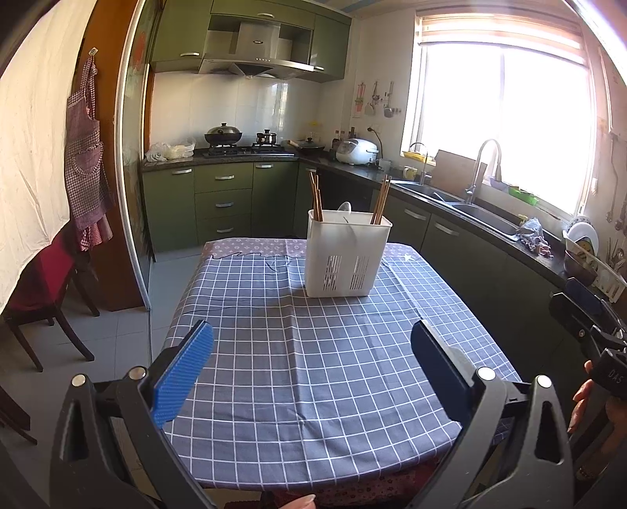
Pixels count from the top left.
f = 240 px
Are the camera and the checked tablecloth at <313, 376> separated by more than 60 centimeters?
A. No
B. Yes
A. No
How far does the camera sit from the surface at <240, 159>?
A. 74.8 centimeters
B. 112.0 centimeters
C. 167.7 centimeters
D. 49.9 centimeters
C. 167.7 centimeters
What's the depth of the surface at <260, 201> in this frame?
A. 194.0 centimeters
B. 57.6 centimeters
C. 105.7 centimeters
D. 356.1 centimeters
A. 194.0 centimeters
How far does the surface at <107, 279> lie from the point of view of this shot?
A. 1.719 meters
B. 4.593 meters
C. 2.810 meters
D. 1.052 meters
D. 1.052 meters
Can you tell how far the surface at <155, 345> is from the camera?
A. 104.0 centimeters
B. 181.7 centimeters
A. 104.0 centimeters
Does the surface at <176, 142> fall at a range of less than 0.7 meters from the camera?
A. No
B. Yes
A. No
